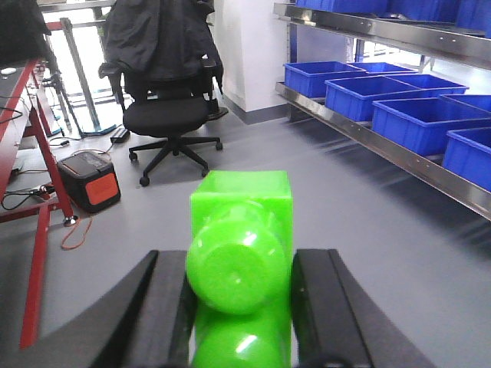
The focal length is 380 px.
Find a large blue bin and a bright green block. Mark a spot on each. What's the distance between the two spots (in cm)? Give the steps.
Large blue bin: pixel (350, 97), depth ≈ 207.0 cm
Bright green block: pixel (239, 254), depth ≈ 9.0 cm
Offset in the image plane ≈ 73.4 cm
Depth offset = 207.0 - 9.0 = 198.0 cm
Distance = √(offset in the image plane² + depth offset²) = √(73.4² + 198.0²) = 211.2 cm
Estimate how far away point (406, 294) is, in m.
1.496
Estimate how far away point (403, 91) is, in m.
2.120
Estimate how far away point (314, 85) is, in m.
2.392
